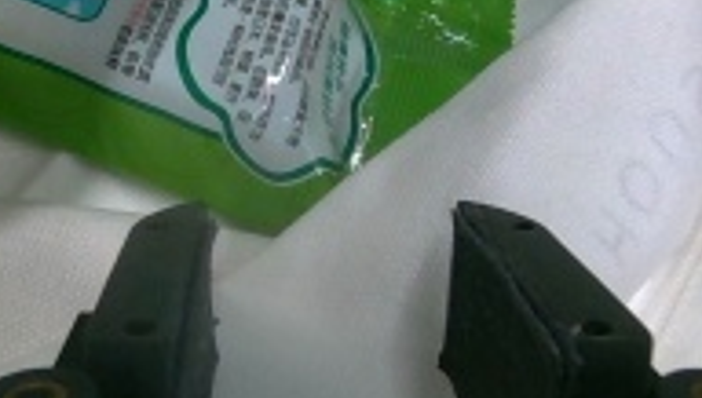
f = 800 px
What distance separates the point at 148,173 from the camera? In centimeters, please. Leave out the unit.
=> 13.3
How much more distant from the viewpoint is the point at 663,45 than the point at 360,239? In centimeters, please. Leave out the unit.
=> 4.4
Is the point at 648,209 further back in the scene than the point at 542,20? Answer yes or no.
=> no
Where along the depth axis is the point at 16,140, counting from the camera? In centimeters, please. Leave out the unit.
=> 13.3
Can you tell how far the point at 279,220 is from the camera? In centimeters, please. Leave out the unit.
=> 13.5
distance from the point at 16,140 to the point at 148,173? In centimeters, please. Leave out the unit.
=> 2.4
